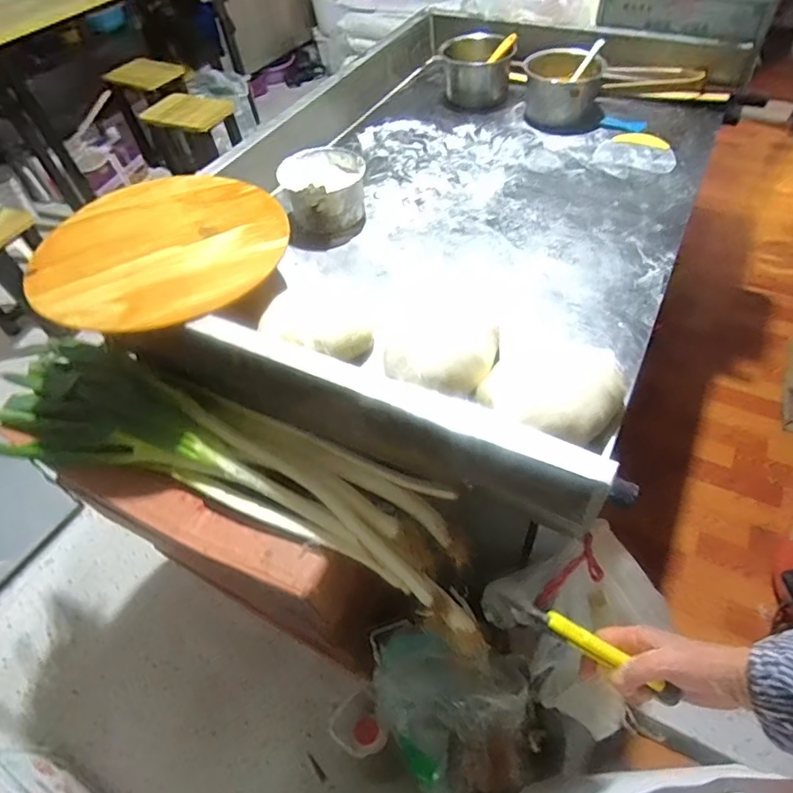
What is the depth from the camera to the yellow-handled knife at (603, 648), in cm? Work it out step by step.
Edge pixels: (507, 600), (682, 697)
Physical size across the line of sight ≈ 18.6 cm
Apparent size = √((682 - 507)² + (697 - 600)²) = 200 px
Focal length ≈ 500 px
Depth = focal length × physical size / apparent size = 500 × 18.6 / 200 = 46.5 cm
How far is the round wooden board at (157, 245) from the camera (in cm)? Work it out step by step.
Edge pixels: (24, 294), (287, 216)
Physical size across the line of sight ≈ 40.7 cm
Apparent size = √((287 - 24)² + (294 - 216)²) = 274 px
Depth = focal length × physical size / apparent size = 500 × 40.7 / 274 = 74.3 cm
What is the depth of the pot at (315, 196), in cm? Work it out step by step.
Edge pixels: (322, 146), (322, 248)
Physical size across the line of sight ≈ 18.5 cm
Apparent size = 248 - 146 = 102 px
Depth = focal length × physical size / apparent size = 500 × 18.5 / 102 = 90.7 cm
